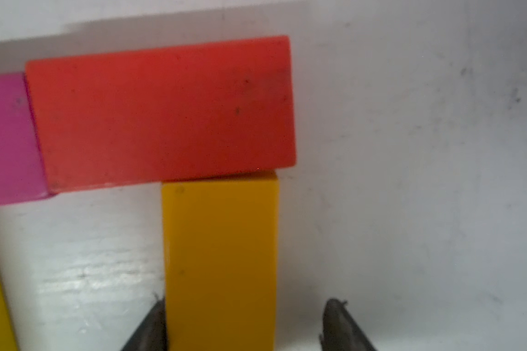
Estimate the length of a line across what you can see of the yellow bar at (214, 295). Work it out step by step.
True size ≈ 2.7 cm
Edge pixels: (165, 295), (275, 295)
Size in pixels = 275 - 165 = 110 px
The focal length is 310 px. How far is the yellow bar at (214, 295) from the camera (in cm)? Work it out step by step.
Depth = focal length × true size / size in pixels = 310 × 2.7 / 110 = 7.6 cm
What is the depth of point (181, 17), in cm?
7.8
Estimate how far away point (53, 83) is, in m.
0.066
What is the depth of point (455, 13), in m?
0.084
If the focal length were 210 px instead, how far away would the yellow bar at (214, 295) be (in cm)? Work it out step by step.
Depth = focal length × true size / size in pixels = 210 × 2.7 / 110 = 5.2 cm
